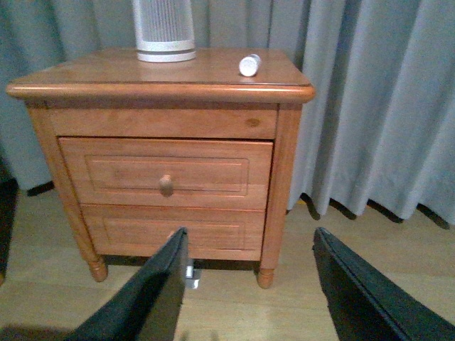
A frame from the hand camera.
1. I'm about to grab the small white medicine bottle. How wide is it? No need to be exact.
0.03 m
2. If I'm looking through this camera, how far away is the small white medicine bottle? No need to be exact.
0.46 m
